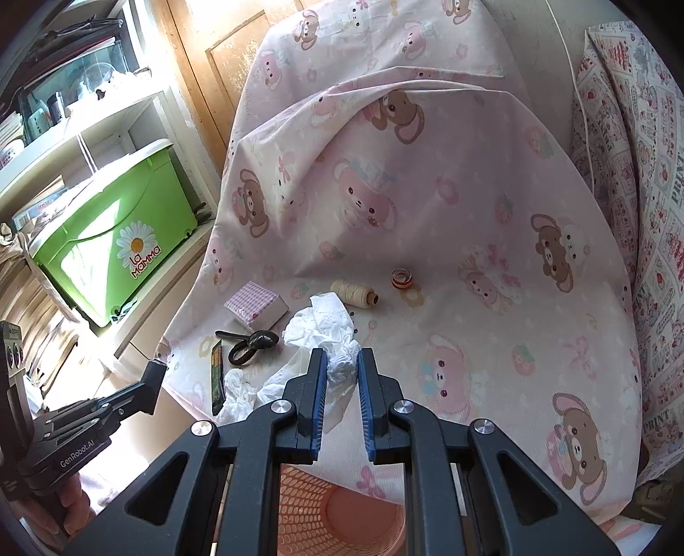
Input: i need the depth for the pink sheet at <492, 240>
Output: 23.5 cm.
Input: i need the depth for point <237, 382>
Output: 23.4 cm.
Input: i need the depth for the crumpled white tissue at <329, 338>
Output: 13.4 cm.
